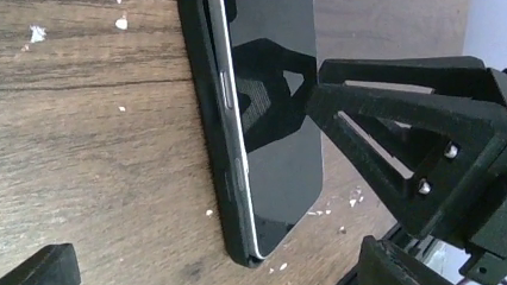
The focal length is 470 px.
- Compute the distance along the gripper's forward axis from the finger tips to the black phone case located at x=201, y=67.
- 10.7 centimetres forward.
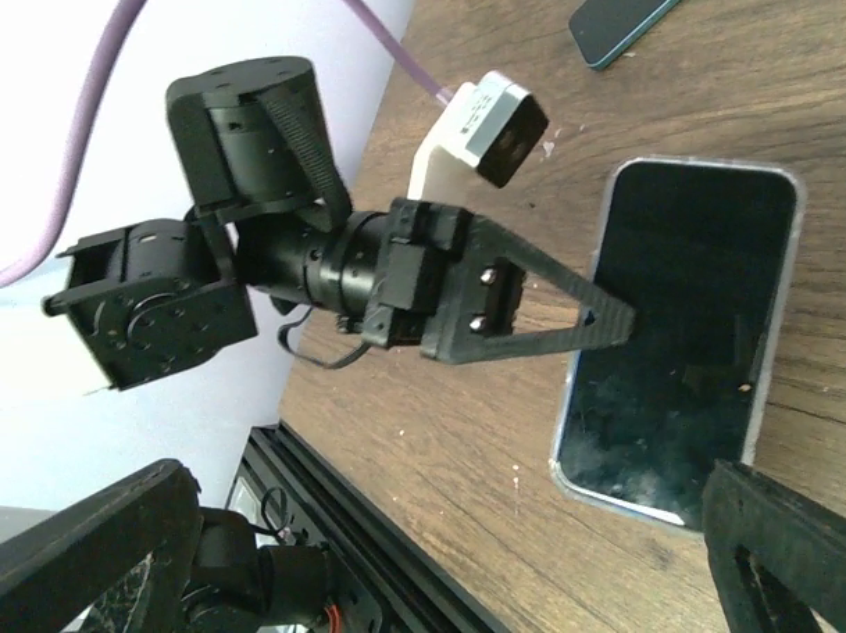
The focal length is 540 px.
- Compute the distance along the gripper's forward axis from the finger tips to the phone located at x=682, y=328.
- 12.4 centimetres forward.
